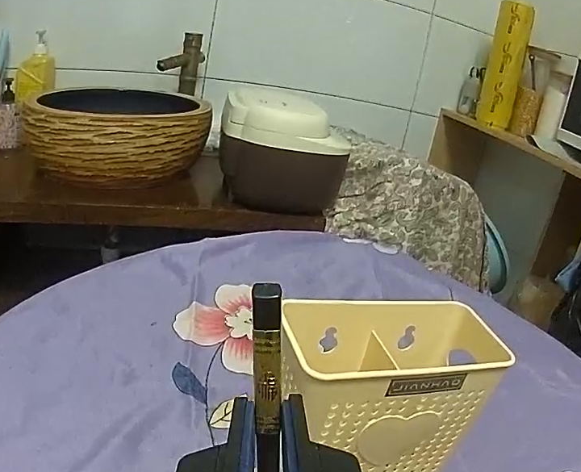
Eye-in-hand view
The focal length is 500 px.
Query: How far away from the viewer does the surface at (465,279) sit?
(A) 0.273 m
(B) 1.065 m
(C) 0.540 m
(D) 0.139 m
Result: B
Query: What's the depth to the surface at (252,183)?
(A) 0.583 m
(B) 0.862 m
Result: B
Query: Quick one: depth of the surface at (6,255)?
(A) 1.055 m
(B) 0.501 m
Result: A
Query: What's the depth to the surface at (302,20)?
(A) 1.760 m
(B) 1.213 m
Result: B
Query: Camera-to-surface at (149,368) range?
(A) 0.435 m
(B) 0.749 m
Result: A
